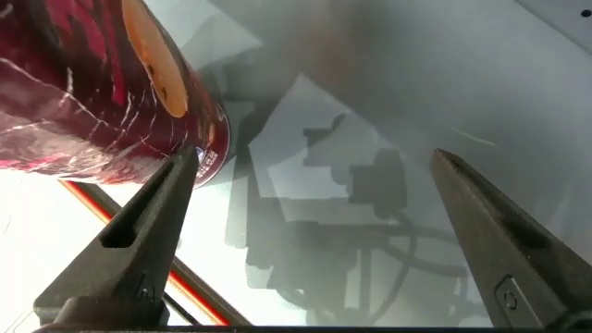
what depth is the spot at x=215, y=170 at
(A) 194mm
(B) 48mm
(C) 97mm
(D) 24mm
(A) 194mm
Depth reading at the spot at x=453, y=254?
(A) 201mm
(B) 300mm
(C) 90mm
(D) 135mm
(A) 201mm
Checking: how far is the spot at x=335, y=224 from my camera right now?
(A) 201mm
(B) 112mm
(A) 201mm
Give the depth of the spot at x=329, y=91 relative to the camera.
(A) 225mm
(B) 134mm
(A) 225mm
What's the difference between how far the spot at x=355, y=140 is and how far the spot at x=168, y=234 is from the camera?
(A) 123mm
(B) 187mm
(A) 123mm
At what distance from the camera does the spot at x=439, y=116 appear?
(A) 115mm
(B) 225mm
(B) 225mm
